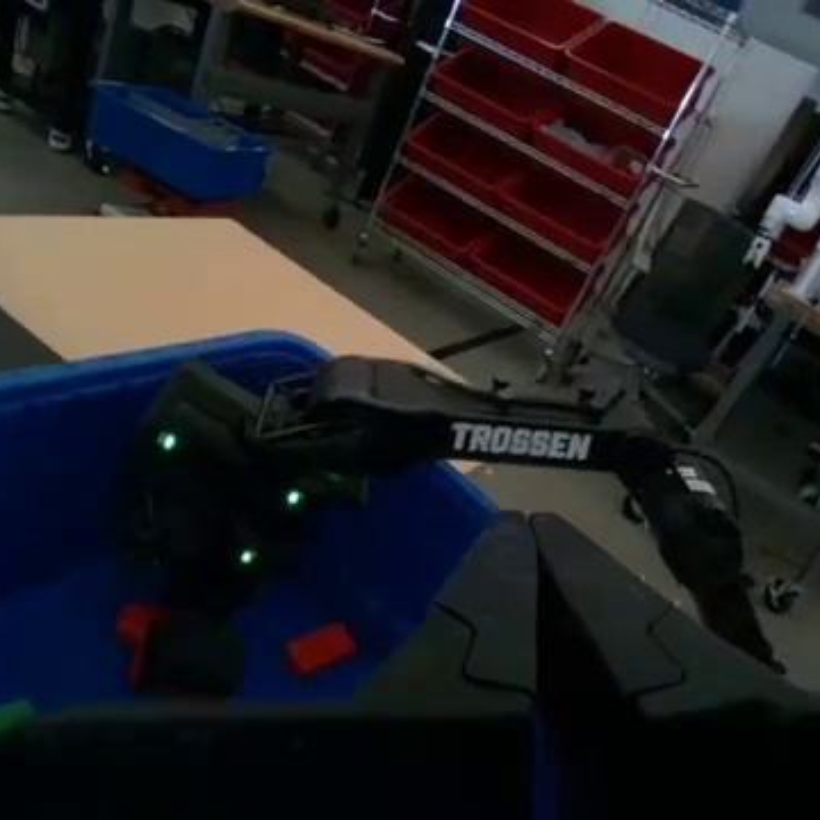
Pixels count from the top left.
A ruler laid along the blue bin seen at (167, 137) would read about 0.70 meters.
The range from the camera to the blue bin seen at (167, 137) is 2.73 meters.
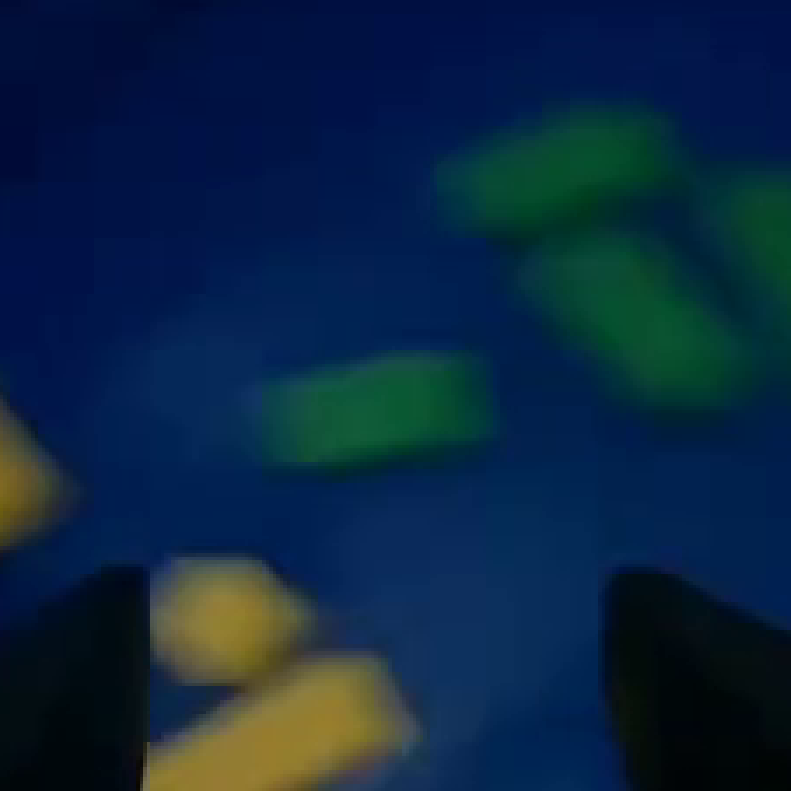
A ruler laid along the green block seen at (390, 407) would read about 0.08 meters.
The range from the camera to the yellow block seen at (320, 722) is 0.35 meters.
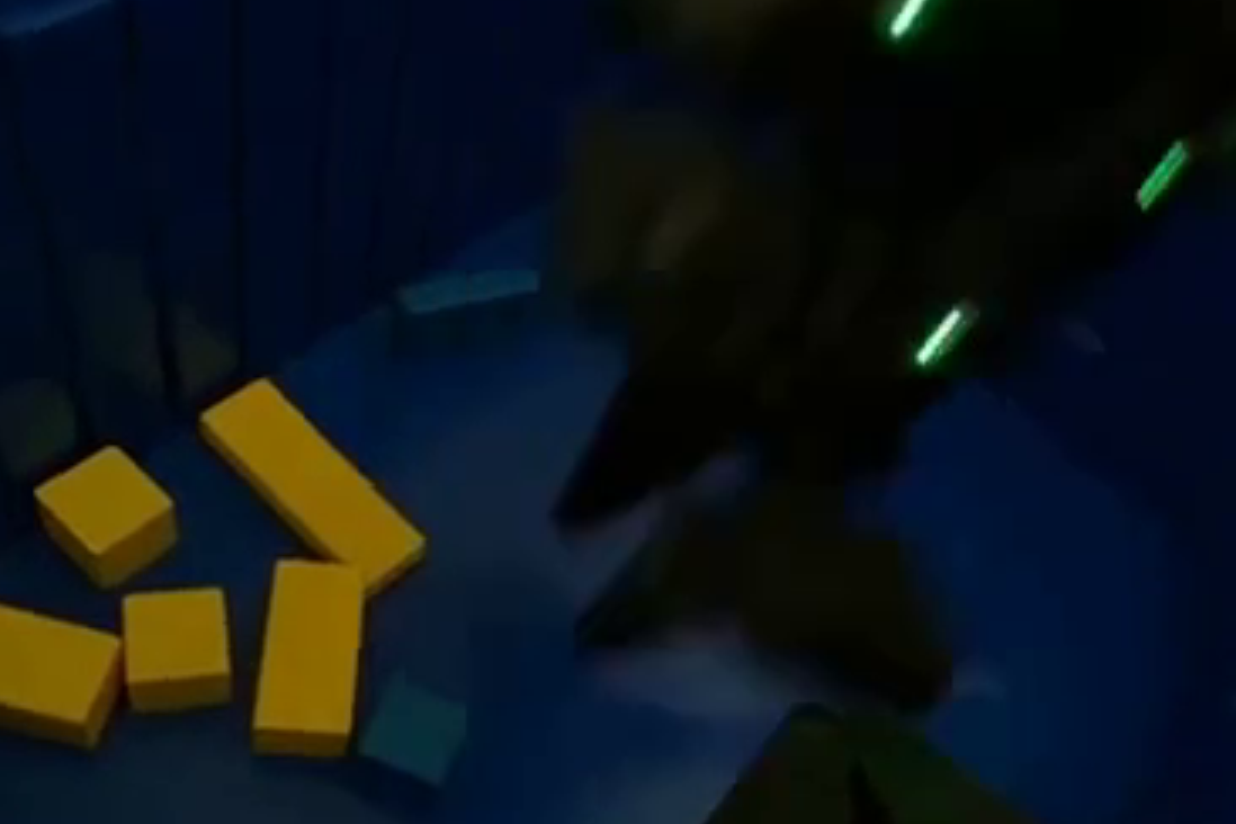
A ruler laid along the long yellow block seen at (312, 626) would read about 0.06 meters.
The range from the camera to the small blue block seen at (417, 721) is 0.36 meters.
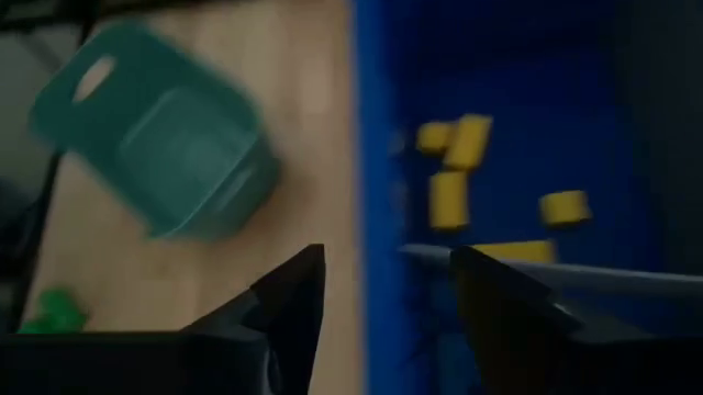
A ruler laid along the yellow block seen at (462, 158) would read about 0.07 meters.
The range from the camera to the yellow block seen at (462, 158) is 0.40 meters.
